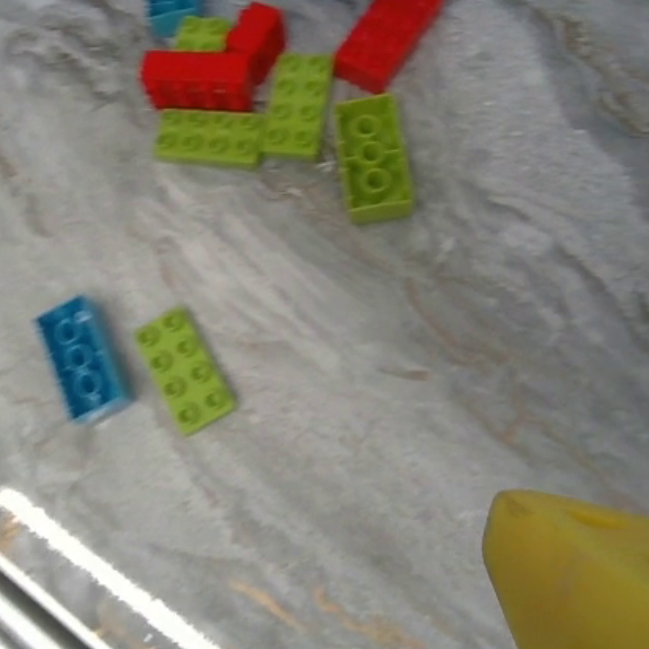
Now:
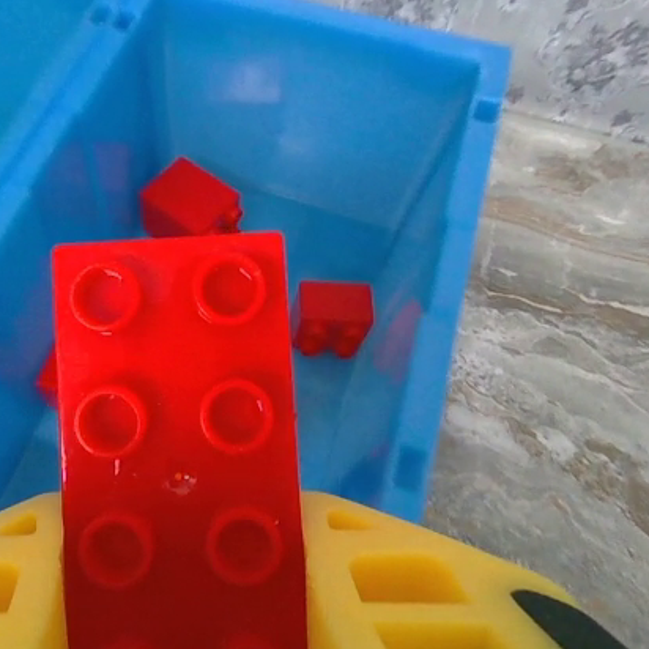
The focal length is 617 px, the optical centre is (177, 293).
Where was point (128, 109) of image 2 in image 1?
out of view
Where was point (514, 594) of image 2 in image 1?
on the gripper
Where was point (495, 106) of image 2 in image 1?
out of view
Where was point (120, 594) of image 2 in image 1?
moved
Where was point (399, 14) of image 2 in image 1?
out of view
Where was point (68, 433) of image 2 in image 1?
moved
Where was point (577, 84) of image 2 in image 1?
out of view
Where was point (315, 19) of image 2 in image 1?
out of view
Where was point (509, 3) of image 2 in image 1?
out of view
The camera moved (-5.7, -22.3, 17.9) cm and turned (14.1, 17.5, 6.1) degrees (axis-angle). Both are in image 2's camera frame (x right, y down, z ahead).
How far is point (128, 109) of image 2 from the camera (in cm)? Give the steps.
Match in image 1: out of view, so can't triangulate
Estimated depth ~ 26.5 cm
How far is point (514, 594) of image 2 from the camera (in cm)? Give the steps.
Match in image 1: it moves with the camera, so can't triangulate
Estimated depth ~ 6.1 cm
